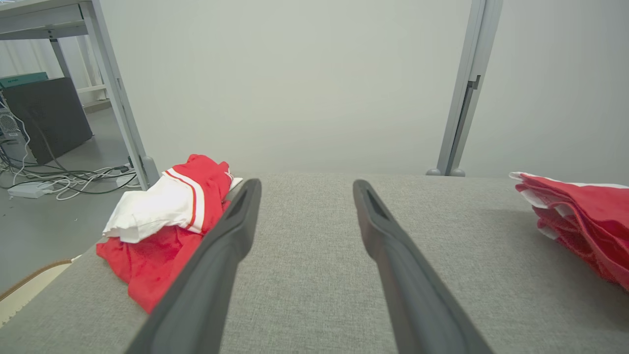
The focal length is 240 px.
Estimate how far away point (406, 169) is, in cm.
71.6
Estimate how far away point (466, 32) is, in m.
0.54
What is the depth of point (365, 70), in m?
0.61
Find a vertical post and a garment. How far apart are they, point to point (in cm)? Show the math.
Vertical post: pixel (55, 43), depth ≈ 141.6 cm
Garment: pixel (184, 205), depth ≈ 26.3 cm
Gap across the image ≈ 173.0 cm
Depth gap = 141.6 - 26.3 = 115.3 cm
Straight-line distance = √(gap across the image² + depth gap²) = √(173.0² + 115.3²) = 207.9 cm
